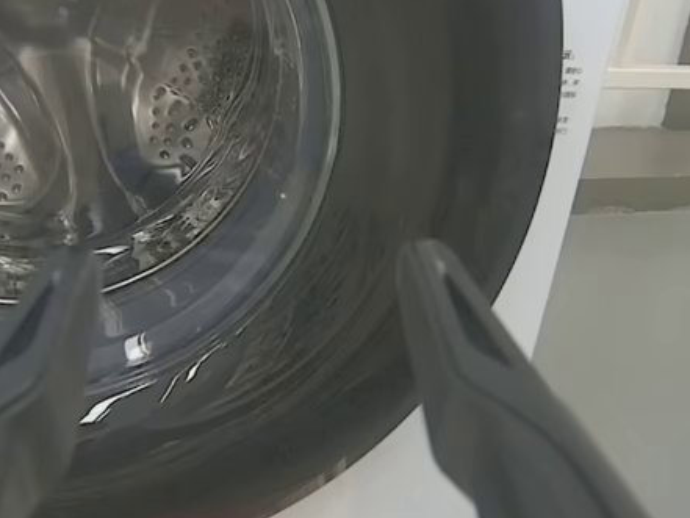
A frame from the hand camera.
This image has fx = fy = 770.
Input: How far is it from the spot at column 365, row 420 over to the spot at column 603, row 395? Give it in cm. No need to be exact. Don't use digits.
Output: Seventy-one centimetres.
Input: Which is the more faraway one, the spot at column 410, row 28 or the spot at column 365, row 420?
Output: The spot at column 365, row 420.
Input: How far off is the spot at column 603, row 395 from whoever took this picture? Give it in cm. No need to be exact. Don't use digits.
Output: One hundred four centimetres.
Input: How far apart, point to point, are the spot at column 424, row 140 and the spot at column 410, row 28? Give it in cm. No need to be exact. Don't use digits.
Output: Five centimetres.
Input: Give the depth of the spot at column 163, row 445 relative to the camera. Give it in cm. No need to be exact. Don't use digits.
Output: Forty-one centimetres.
